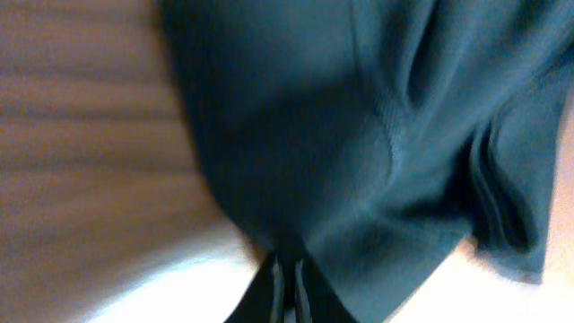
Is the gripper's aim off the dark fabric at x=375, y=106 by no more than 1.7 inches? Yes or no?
no

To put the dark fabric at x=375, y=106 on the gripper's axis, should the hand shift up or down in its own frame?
up

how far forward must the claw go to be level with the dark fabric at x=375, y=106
2.5 inches

